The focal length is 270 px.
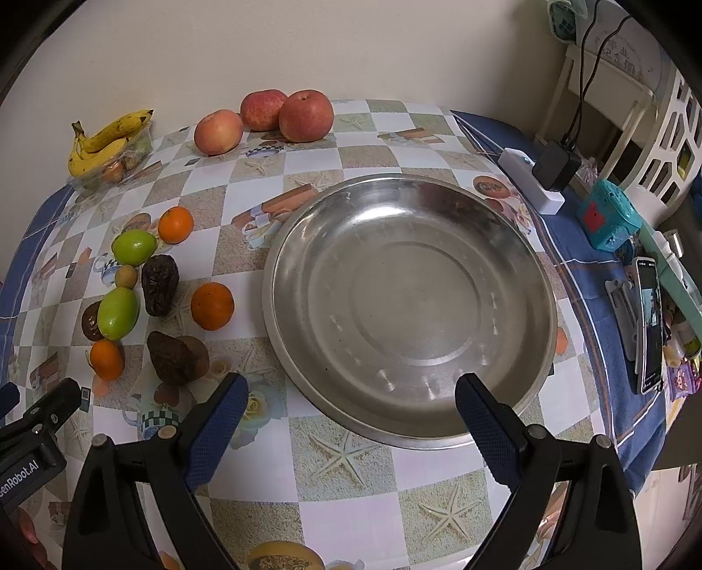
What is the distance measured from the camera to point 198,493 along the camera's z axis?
5.25 inches

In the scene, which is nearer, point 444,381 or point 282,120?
point 444,381

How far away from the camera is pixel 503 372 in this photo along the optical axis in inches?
7.12

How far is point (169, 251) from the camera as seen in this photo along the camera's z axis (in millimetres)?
232

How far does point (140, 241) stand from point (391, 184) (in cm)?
25.7

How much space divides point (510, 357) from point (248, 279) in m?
0.23

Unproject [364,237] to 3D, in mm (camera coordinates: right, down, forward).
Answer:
(13, -58, 238)

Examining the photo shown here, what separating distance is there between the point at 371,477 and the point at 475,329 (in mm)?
139

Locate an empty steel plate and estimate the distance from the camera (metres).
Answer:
[409,307], 0.210 metres

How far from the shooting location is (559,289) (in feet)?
0.73

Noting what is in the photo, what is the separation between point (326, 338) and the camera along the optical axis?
0.635ft

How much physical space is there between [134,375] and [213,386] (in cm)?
8.5

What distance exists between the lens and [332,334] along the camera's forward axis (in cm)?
19.5

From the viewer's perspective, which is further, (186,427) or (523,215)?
(523,215)

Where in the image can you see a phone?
(649, 323)

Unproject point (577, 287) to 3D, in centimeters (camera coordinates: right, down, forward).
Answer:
(25.0, -1.5, 21.8)

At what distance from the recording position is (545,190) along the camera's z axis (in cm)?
26.3

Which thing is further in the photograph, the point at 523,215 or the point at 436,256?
the point at 523,215

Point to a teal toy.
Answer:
(607, 215)

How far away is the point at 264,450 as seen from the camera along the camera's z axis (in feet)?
0.51
